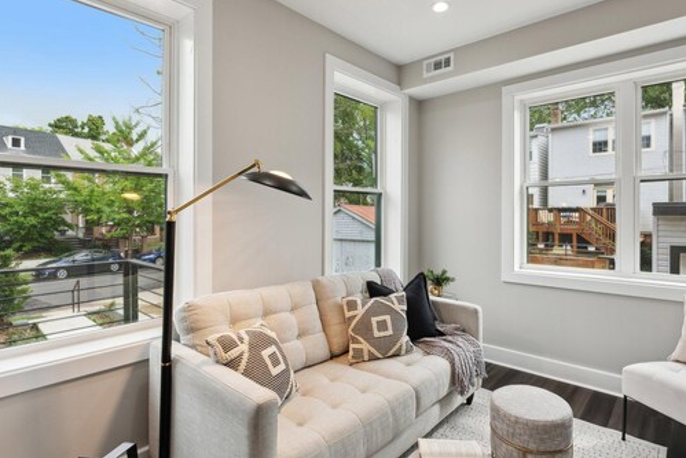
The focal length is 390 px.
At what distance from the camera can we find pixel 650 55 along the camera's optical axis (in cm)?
257

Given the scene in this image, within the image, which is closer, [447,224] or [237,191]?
[237,191]

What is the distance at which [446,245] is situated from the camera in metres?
3.79

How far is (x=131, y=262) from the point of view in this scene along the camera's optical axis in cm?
227

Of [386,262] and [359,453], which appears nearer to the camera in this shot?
[359,453]

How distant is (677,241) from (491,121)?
5.66 ft

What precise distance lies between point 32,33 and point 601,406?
4.02 metres

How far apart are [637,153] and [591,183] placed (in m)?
0.38

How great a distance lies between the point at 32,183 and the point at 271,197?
1.21 m

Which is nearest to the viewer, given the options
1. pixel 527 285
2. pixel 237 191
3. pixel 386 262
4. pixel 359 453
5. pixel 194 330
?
pixel 359 453

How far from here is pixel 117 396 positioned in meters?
2.05

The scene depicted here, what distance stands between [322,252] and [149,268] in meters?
1.18

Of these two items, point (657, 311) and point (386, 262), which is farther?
point (386, 262)

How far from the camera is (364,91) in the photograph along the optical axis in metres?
3.54

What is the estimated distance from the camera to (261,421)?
1.38 m

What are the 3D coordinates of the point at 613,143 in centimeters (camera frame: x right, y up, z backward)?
(216, 68, -288)

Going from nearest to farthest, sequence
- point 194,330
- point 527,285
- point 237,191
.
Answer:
point 194,330
point 237,191
point 527,285

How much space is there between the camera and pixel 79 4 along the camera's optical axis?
2090 millimetres

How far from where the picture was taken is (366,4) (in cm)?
267

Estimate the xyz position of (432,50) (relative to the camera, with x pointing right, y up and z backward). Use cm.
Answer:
(80, 159, -334)

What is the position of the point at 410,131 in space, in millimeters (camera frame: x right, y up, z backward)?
(695, 993, -3853)

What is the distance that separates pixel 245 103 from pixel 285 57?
0.51 meters

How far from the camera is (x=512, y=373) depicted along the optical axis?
3200mm
